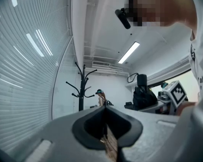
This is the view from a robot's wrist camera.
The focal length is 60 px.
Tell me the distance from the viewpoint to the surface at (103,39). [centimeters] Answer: ~206.8 centimeters
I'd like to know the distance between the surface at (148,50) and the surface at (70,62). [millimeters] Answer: ~3387 millimeters
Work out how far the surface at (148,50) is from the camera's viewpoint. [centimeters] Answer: ~217.8 centimeters
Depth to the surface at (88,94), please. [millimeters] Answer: ~2951 millimeters
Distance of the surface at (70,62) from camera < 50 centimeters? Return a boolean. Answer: false
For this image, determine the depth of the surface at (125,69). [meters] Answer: ~3.655 meters
